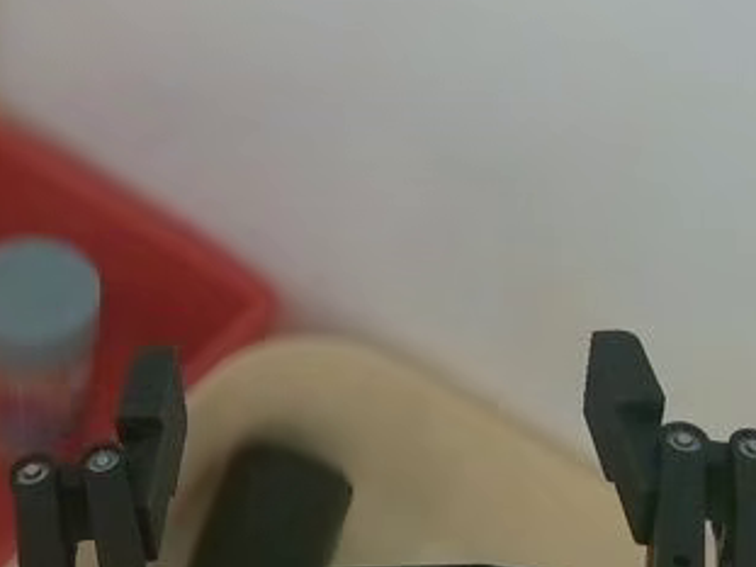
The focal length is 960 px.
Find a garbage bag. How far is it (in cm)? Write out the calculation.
Location: (256, 512)
Edges: (208, 515), (329, 558)
Size in the image = √((329 − 208)² + (558 − 515)²) = 128 px
True size ≈ 4.7 cm
Distance from the camera = focal length × true size / size in the image = 960 × 4.7 / 128 = 35.2 cm
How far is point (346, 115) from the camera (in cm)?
35.2
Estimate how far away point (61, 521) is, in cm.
14.2
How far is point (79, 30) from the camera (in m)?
0.400
